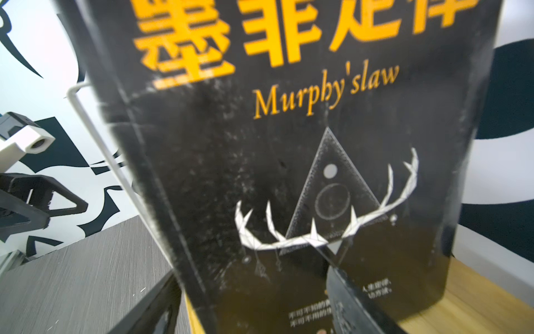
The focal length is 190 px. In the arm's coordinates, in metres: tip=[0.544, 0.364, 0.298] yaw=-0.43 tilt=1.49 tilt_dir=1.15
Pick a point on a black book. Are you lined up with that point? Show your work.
Black book: pixel (259, 174)
Going straight down, the gripper lands at: (253, 275)
Offset right in the image ≈ 0.008 m
Offset up in the image ≈ 0.008 m
Image right, in the arm's axes = (cos(yaw), sin(yaw)) = (cos(-0.43), sin(-0.43)) = (0.909, -0.417)
Image up, in the arm's axes = (-sin(yaw), cos(yaw)) = (0.417, 0.909)
Move = offset right × image right + offset up × image up = 0.008 × (0.909, -0.417) + 0.008 × (0.417, 0.909) = (0.011, 0.004) m
Goal = tip + move = (0.544, 0.364) + (0.011, 0.004) = (0.555, 0.368) m
Length of the move = √(0.011² + 0.004²) = 0.012 m
Lined up (within 0.02 m)? 0.012 < 0.02, so yes
